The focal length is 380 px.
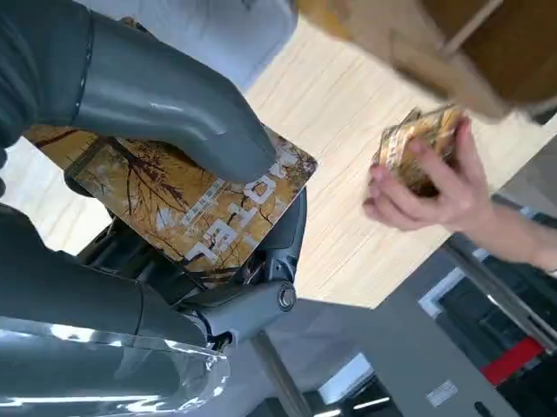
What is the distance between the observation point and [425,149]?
32.7 cm

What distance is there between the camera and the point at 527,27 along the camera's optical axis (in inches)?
4.86

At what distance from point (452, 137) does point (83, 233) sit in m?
0.32

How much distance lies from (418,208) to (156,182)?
27.4 cm

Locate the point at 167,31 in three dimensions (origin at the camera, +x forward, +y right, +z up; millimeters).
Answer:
(155, -47, 74)

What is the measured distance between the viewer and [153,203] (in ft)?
0.38

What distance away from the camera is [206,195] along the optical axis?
11.9 cm

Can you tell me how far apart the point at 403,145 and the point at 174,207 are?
0.866 feet

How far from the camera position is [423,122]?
1.065 feet

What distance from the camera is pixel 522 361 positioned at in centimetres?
112.4

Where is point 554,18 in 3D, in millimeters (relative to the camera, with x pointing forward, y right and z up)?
(119, 85, 58)

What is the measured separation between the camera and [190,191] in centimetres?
11.8

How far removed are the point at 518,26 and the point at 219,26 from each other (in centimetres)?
11.3

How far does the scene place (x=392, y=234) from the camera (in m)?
0.45

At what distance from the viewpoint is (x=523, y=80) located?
119mm

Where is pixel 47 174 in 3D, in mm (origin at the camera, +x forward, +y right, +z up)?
(186, -118, 18)

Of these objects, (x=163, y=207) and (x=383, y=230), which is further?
(x=383, y=230)

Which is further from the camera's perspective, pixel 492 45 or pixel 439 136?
pixel 439 136

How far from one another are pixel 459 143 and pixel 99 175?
1.100 feet
